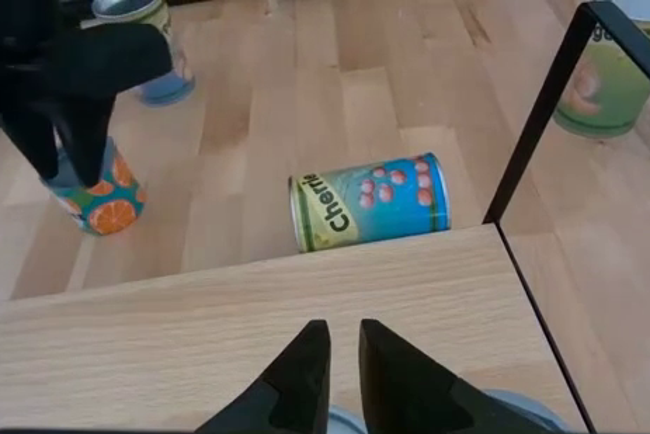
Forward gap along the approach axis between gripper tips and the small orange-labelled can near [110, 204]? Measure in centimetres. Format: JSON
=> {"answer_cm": 26.5}
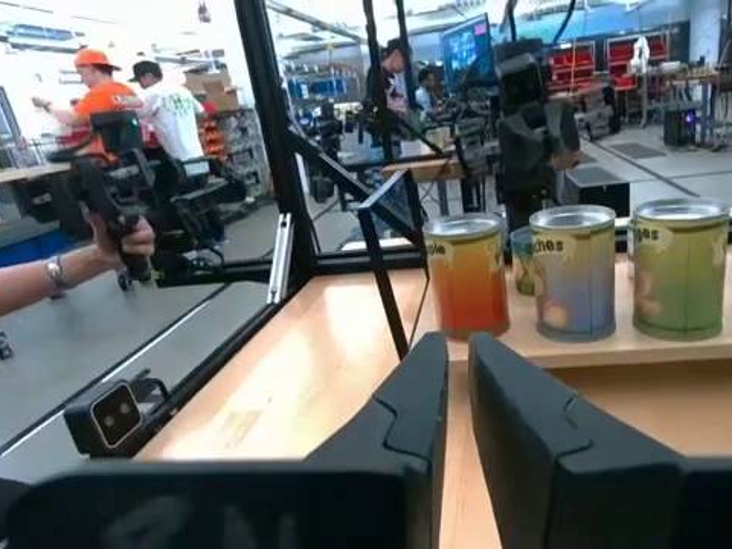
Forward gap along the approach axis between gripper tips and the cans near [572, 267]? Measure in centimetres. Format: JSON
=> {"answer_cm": 27.0}
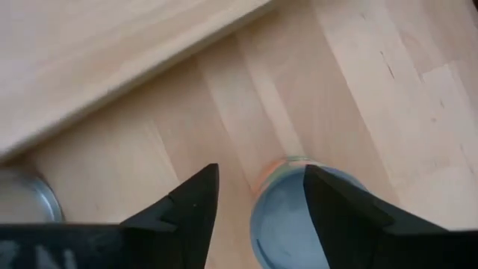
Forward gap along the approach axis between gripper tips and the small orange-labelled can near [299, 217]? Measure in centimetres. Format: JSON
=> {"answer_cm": 4.4}
